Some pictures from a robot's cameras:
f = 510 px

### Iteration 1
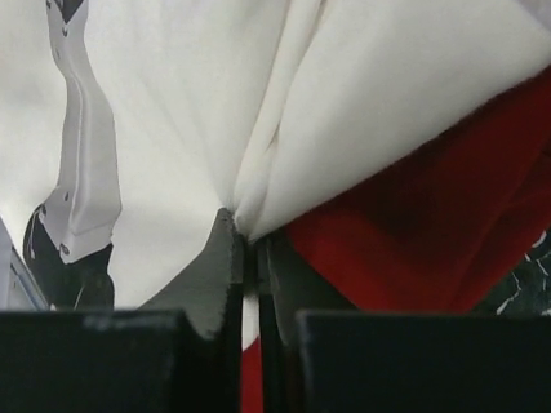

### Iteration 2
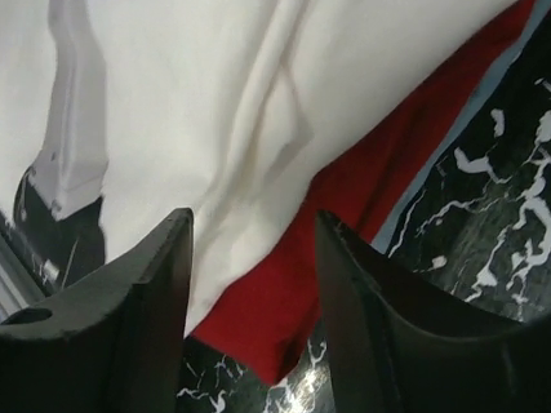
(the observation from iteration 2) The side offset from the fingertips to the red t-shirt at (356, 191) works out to 35mm to the right.
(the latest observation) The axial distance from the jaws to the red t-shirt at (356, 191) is 18mm.
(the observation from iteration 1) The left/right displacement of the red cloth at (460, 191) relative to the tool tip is 50mm to the right.
